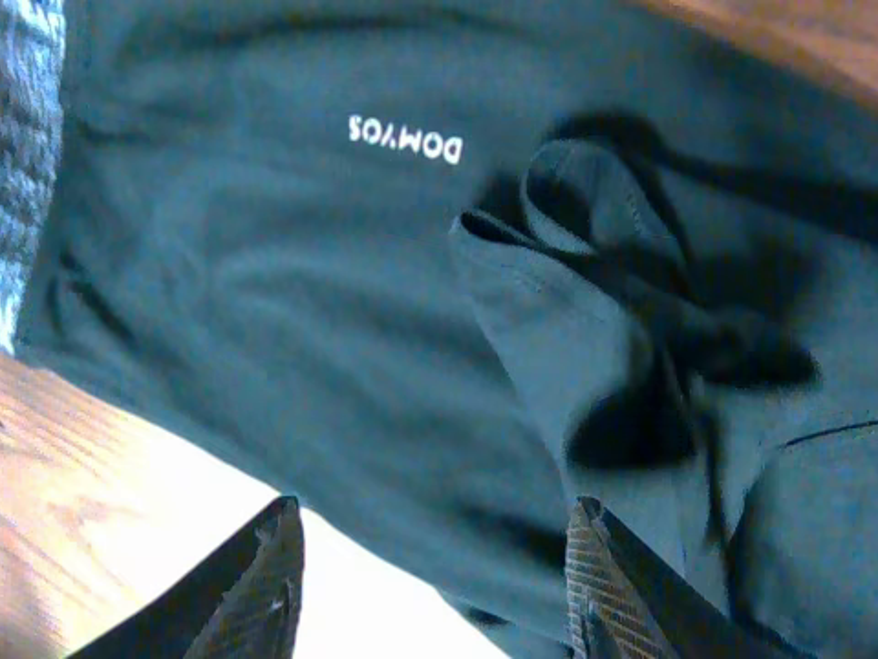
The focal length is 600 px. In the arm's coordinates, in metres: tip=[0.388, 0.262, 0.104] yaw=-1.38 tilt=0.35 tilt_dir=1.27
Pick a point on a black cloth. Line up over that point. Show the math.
Black cloth: at (392, 356)
Spot straight below the gripper: (532, 367)
Error right in the picture ≈ -0.052 m
Error up in the picture ≈ -0.006 m
Picture right, in the arm's axes = (cos(yaw), sin(yaw)) = (cos(-1.38), sin(-1.38)) = (0.190, -0.982)
Picture up, in the arm's axes = (-sin(yaw), cos(yaw)) = (0.982, 0.190)
Move = error right * picture right + error up * picture up = -0.052 * (0.190, -0.982) + (-0.006) * (0.982, 0.190) = (-0.016, 0.050) m
Goal = tip + move = (0.388, 0.262) + (-0.016, 0.050) = (0.372, 0.312) m
Distance to move = sqrt((-0.016)^2 + 0.050^2) = 0.052 m
Already lined up (within 0.02 m)? 0.052 >= 0.02, so no
